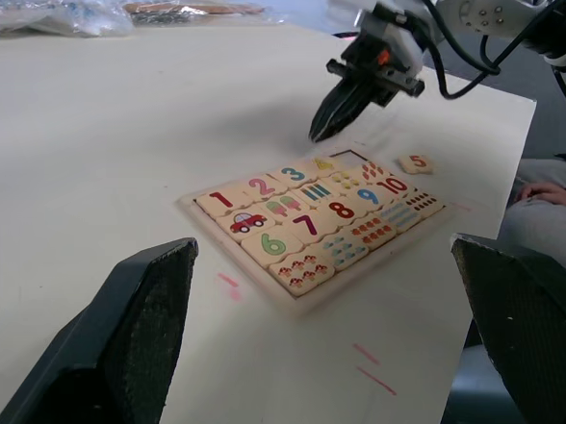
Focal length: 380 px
The estimated distance from point (397, 32) to the puzzle board at pixel (195, 209) is 9 inches.
Point (452, 224) lies at roughly 12 inches from the camera.
From the viewpoint of this photo, the puzzle board at pixel (195, 209) is 11 inches away.
For point (320, 195) versus point (369, 278), closer to the camera is point (369, 278).
The scene depth at point (326, 167) is 14 inches.
Relative to point (373, 421), point (397, 32) is further back by 5 inches.
